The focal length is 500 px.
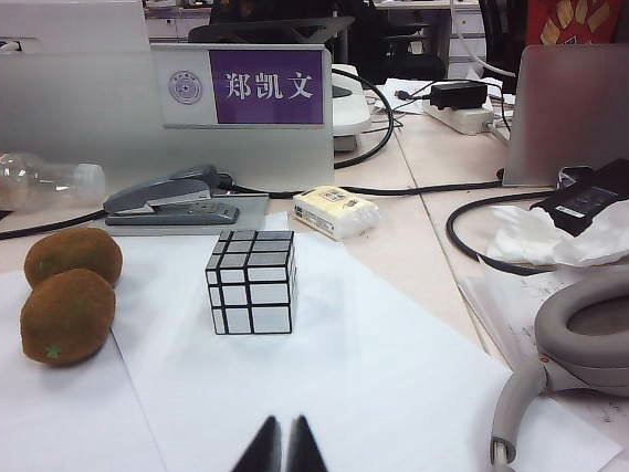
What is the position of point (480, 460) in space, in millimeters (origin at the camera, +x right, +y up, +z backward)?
(90, -122, -273)

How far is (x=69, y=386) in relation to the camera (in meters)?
0.337

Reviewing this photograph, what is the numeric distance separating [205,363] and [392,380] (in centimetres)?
12.8

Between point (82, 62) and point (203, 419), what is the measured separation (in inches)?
16.65

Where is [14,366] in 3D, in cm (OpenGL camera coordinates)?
(-20.5, -8.9, -35.6)

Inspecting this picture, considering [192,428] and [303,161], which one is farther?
[303,161]

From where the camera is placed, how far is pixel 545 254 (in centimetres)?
43.7

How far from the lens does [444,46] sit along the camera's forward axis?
11.506 feet

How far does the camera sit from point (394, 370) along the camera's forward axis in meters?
0.335

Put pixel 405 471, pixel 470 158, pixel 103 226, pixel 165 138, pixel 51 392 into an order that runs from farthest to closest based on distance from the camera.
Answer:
pixel 470 158 > pixel 165 138 > pixel 103 226 > pixel 51 392 > pixel 405 471

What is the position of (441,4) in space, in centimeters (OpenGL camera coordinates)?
(86.8, 157.8, -339.2)

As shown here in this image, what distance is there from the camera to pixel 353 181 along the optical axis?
63.9 cm

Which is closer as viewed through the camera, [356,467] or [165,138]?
[356,467]

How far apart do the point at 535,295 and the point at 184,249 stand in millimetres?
320

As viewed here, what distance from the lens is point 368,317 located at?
38.7cm

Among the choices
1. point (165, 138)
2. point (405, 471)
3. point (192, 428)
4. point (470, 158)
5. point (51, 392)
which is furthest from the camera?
point (470, 158)

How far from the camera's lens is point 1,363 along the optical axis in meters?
0.360

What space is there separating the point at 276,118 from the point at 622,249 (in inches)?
14.34

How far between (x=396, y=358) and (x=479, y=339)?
0.213 ft

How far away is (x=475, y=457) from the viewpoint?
276 mm

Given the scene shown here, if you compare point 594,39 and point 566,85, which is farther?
point 594,39

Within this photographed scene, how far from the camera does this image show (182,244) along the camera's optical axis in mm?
503

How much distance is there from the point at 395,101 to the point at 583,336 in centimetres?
77.9
